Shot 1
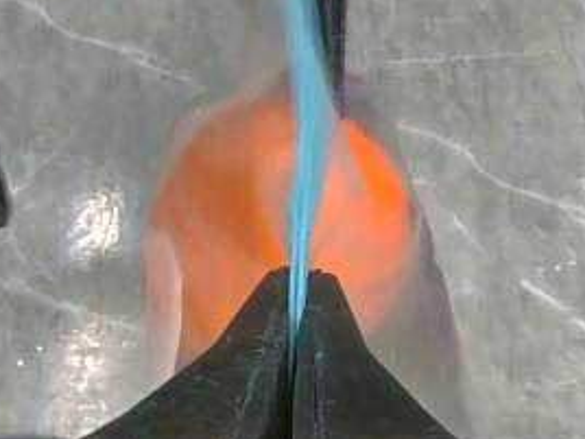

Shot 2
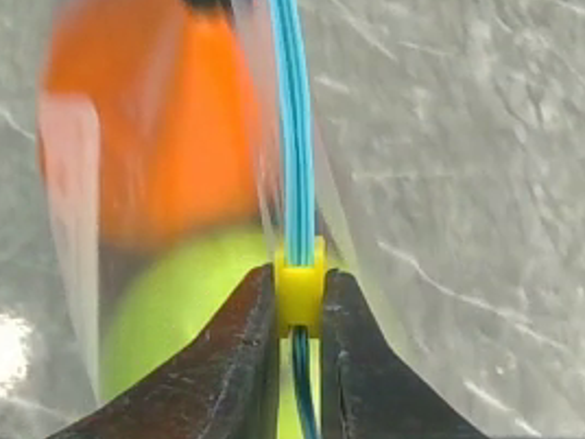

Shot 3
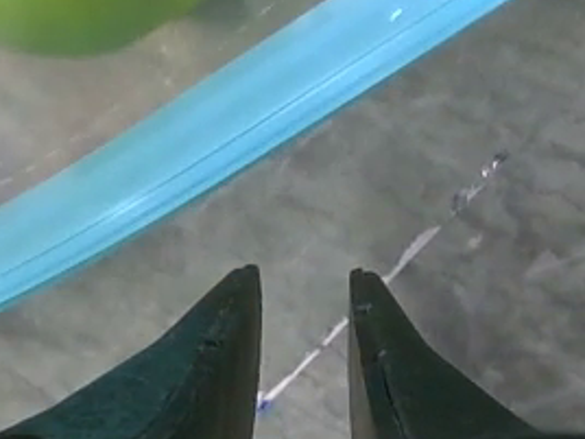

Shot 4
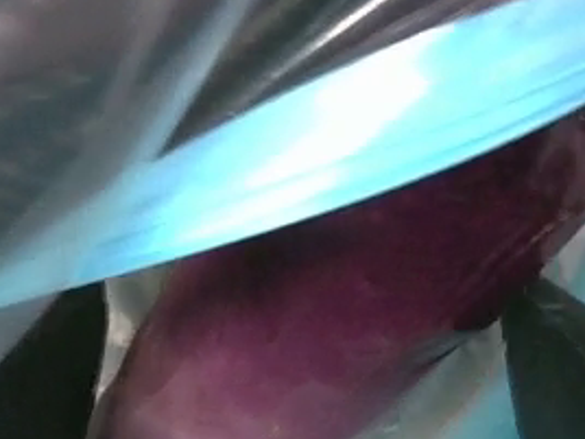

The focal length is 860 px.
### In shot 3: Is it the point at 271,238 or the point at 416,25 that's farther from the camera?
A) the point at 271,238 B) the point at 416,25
A

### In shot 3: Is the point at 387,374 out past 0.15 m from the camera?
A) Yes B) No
B

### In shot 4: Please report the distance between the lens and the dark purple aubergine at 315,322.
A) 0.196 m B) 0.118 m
B

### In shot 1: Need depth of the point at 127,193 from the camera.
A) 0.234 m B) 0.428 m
B

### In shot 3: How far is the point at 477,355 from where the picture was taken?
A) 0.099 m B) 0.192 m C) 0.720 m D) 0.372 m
B

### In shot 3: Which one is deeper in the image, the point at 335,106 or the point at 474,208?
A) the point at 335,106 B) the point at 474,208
B

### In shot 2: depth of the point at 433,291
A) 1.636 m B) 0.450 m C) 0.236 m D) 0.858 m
B

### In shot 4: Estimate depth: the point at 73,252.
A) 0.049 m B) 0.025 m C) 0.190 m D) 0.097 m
D

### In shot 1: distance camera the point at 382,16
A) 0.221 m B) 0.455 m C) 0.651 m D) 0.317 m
B

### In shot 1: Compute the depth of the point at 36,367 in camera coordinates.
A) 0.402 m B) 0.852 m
A

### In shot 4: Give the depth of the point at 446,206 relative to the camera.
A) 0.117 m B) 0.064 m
A

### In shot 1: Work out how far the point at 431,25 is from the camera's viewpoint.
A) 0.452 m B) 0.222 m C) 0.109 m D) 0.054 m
A

